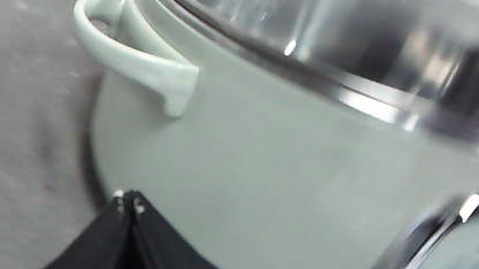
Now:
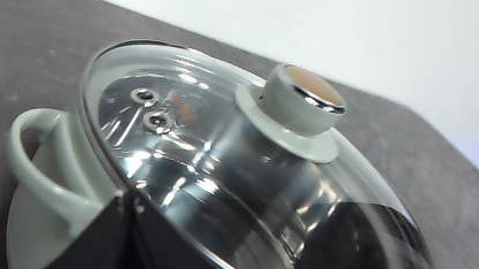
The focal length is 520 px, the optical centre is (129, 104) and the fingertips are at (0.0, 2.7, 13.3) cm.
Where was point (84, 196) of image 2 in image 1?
[176, 60]
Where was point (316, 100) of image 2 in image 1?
out of view
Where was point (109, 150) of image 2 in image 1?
[192, 3]
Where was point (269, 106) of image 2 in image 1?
out of view
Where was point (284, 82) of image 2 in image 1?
out of view
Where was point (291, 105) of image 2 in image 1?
out of view
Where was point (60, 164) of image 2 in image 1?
[138, 39]
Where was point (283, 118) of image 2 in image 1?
out of view
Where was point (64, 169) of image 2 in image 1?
[145, 42]
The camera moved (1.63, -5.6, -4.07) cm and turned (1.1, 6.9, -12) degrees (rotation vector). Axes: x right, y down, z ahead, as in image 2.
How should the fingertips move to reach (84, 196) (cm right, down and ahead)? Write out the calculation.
Same point in image 1: (176, 60)
Lens distortion: small
With the camera's turn undone = (176, 60) rotated by (-1.1, -6.9, 12) degrees = (121, 74)
Disparity in y = 74 - 196 = -122 px
Pixels from centre = 74 - 104 = -30 px
Depth = (focal length * move down - pixels from centre * move ahead) / disparity = (520 * (-5.6) - (-30) * (-4.07)) / (-122) = (-2912 - 122.1) / (-122) = -3034.1 / (-122) = 24.9 cm
Right of the camera = (x - centre x) * depth / focal length = (84 - 129) * 24.9 / 520 = -2.2 cm
Down from the camera = (y - centre y) * depth / focal length = (196 - 104) * 24.9 / 520 = 4.4 cm
Offset = (right, down, depth) - fingertips = (-2.2, 4.4, 24.9) - (0.0, 2.7, 13.3) = (-2.2, 1.7, 11.6) cm
Would closing now pinch that exact spot? no
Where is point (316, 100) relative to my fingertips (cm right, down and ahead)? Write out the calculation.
Same point in image 1: out of view, so can't triangulate
Depth: about 28.4 cm
Right of the camera = (x - centre x) * depth / focal length = (316 - 129) * 28.4 / 520 = 10.2 cm
Down from the camera = (y - centre y) * depth / focal length = (100 - 104) * 28.4 / 520 = -0.2 cm
Offset = (right, down, depth) - fingertips = (10.2, -0.2, 28.4) - (0.0, 2.7, 13.3) = (10.2, -2.9, 15.1) cm
Would closing now pinch that exact spot? no
